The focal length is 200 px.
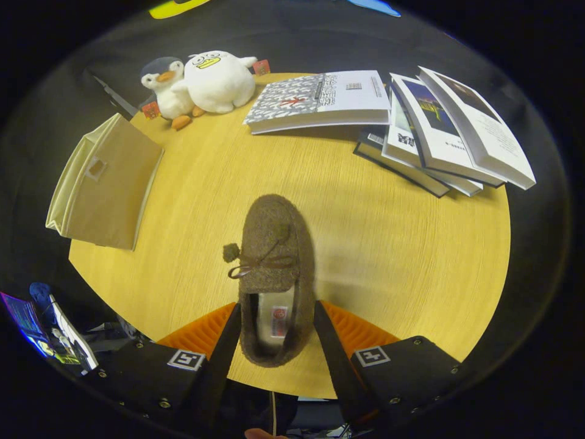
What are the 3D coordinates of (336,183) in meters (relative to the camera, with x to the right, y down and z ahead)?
(0.066, -0.061, 0.289)

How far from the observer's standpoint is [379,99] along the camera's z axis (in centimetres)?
21.3

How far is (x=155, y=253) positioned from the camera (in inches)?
11.77

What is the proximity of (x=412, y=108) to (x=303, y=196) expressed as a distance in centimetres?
23.0

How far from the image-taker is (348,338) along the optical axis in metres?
0.09

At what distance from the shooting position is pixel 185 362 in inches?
2.12

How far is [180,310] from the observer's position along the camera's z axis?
0.868 ft

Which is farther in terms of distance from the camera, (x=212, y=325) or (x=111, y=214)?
(x=111, y=214)

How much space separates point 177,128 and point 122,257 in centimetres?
37.0

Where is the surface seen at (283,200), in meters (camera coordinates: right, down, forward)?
(-0.011, -0.027, 0.240)

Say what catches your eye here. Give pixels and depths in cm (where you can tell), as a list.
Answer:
- bow (256, 263): 19.7 cm
- round light-wood counter (399, 244): 25.0 cm
- beige fabric storage box (106, 183)

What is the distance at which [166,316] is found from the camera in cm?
26.3

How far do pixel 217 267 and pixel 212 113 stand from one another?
1.288 ft

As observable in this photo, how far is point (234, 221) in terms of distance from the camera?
0.29 metres

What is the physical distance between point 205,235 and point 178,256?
68 mm

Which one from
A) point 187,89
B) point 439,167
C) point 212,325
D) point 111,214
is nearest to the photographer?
point 212,325

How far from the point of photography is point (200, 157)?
0.35m

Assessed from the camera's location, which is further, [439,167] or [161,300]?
[161,300]
